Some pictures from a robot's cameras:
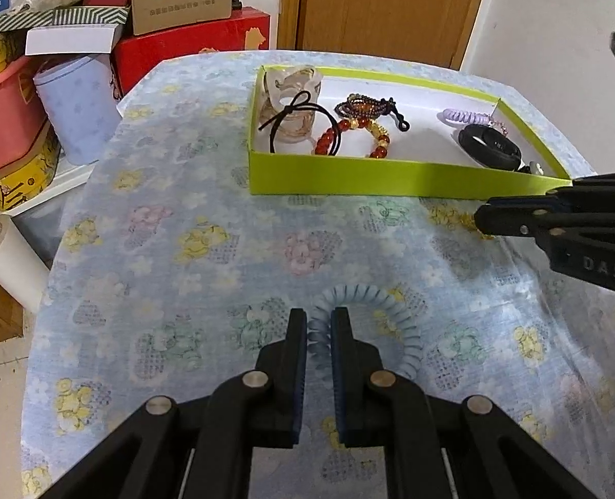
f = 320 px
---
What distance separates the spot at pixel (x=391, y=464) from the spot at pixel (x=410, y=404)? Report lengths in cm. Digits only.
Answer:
1.7
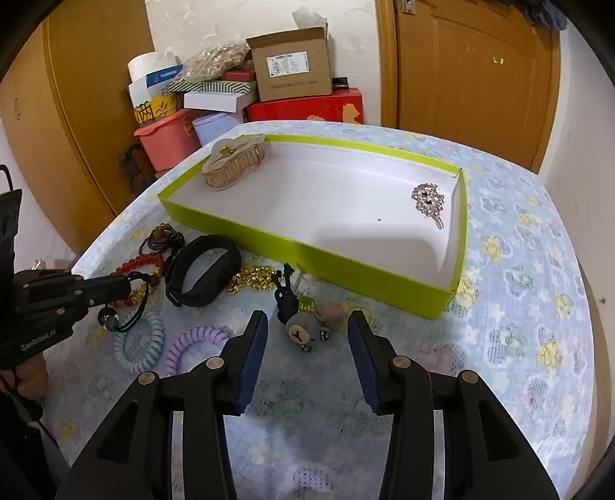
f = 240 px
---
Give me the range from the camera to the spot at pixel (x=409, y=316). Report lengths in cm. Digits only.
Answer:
13.4
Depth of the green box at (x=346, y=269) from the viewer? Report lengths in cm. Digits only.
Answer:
13.6
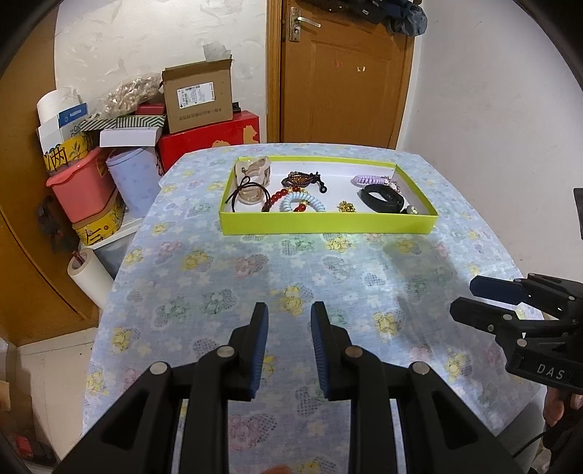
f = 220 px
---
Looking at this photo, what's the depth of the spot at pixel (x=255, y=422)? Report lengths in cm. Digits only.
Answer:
12.5
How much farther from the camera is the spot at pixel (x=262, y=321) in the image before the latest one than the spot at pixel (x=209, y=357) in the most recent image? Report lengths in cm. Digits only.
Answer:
3.1
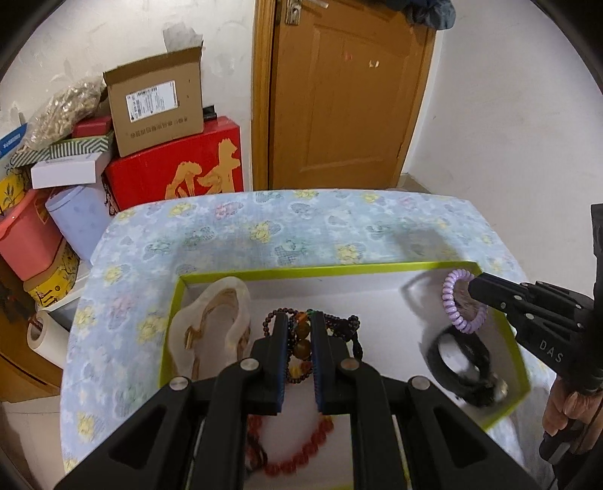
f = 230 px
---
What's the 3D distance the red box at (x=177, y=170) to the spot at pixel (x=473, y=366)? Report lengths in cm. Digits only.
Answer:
71.4
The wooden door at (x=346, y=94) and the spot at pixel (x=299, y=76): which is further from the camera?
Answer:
wooden door at (x=346, y=94)
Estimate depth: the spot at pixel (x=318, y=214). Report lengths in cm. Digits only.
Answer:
26.5
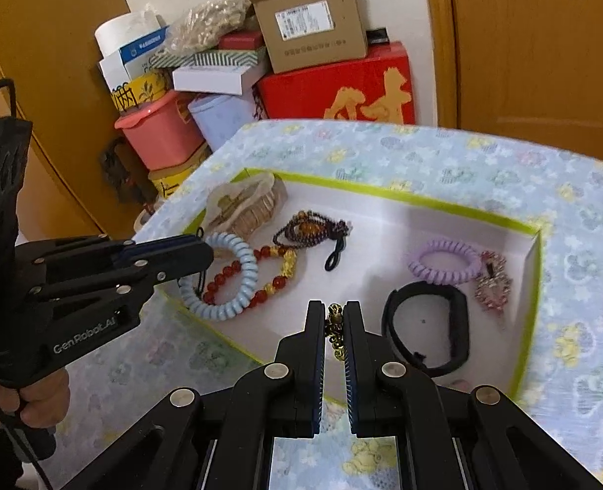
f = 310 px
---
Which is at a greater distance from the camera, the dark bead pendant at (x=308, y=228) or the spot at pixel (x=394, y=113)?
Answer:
spot at pixel (x=394, y=113)
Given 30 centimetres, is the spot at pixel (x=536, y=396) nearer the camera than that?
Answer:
yes
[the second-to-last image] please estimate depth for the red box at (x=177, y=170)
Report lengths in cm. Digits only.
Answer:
54.2
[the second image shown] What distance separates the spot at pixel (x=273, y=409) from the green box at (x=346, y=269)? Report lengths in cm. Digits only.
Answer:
8.9
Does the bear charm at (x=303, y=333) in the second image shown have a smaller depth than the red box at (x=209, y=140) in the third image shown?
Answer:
yes
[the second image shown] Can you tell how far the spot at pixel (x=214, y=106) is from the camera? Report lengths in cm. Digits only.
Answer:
60.4
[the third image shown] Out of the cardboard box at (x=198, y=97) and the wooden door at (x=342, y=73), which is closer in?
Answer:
cardboard box
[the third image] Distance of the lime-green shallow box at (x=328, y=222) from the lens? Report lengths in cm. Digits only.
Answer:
24.7
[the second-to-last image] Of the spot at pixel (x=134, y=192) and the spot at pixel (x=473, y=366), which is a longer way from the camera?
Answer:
spot at pixel (x=134, y=192)
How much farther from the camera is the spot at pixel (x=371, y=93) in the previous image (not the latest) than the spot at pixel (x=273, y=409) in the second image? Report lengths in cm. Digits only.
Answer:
66.6
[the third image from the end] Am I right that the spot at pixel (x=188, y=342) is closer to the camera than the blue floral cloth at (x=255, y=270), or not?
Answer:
yes
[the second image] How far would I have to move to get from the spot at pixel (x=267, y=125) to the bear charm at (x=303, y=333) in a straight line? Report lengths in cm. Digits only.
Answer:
40.7
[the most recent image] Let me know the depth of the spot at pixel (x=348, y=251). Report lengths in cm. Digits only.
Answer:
23.8
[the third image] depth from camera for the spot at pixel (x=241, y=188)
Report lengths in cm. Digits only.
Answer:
26.2
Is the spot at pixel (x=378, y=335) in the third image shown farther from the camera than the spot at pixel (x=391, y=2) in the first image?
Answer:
no
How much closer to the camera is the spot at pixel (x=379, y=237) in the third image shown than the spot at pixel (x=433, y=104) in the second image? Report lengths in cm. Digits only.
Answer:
41.3
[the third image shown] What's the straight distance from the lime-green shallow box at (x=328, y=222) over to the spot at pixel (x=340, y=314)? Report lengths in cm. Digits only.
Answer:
10.4
